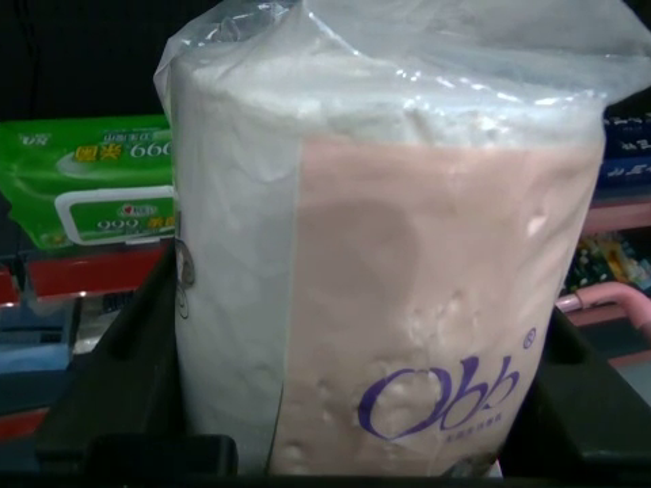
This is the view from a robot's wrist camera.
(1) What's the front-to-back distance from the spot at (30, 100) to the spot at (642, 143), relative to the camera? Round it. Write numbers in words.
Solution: Twelve centimetres.
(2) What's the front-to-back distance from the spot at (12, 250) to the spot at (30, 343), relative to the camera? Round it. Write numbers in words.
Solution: Thirty centimetres.
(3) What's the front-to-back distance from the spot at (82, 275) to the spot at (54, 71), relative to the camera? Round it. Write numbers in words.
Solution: Twelve centimetres.
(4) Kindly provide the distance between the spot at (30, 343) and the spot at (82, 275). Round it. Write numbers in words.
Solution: Forty centimetres.
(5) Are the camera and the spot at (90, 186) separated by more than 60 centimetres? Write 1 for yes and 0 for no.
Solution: 0
